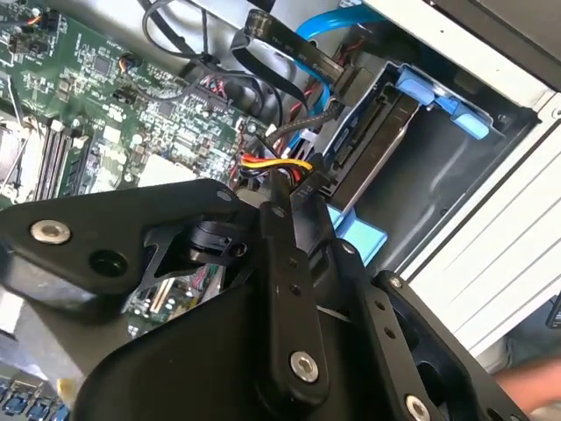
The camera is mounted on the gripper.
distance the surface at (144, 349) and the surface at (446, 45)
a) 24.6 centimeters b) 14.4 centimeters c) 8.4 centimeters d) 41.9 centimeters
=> b) 14.4 centimeters
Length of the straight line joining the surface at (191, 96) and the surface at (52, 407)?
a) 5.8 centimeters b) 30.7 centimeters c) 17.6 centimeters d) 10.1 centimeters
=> b) 30.7 centimeters
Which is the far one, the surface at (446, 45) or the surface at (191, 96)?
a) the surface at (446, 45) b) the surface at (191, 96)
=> b) the surface at (191, 96)
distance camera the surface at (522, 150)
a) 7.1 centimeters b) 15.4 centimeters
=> b) 15.4 centimeters
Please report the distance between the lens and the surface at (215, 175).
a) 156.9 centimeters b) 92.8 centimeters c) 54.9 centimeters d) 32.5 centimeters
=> d) 32.5 centimeters
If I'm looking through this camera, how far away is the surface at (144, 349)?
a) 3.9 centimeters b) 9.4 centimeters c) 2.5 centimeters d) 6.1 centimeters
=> d) 6.1 centimeters
